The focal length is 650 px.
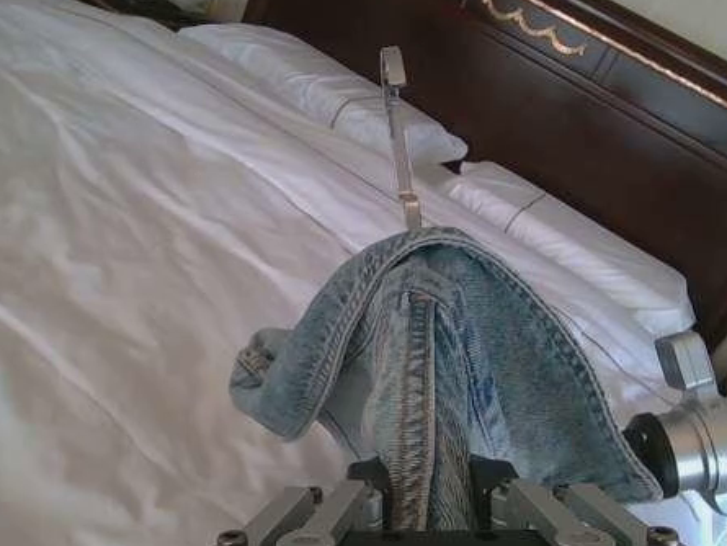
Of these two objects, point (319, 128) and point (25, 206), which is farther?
point (319, 128)

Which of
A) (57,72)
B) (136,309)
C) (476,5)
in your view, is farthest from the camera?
(476,5)

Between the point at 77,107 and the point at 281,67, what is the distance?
0.826 meters

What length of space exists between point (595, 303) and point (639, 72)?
2.818ft

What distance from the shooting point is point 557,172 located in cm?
198.3

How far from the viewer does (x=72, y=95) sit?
1.209 metres

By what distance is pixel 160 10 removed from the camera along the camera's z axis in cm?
209.1

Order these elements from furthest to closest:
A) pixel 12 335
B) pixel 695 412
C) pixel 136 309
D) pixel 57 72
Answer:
pixel 57 72 > pixel 136 309 > pixel 12 335 > pixel 695 412

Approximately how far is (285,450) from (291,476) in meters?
0.036

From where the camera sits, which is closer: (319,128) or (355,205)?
(355,205)

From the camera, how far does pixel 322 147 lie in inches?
52.88

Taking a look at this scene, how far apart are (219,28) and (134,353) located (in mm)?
1536

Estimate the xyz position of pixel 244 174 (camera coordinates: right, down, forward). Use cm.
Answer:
(-20.9, -17.2, 117.0)

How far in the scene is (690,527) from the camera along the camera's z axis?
2.773ft

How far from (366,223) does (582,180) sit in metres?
1.052

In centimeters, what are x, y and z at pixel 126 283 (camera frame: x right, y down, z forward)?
(-27.4, 1.4, 76.1)

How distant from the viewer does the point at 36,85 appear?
117.7 centimetres

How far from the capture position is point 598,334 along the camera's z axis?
1.229 meters

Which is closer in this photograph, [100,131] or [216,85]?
[100,131]

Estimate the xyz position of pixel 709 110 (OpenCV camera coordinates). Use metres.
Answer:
(0.946, -0.443, 1.753)

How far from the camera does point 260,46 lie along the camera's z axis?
193.7 centimetres

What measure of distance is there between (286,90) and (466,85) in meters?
0.579

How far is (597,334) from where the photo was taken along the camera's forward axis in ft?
4.032
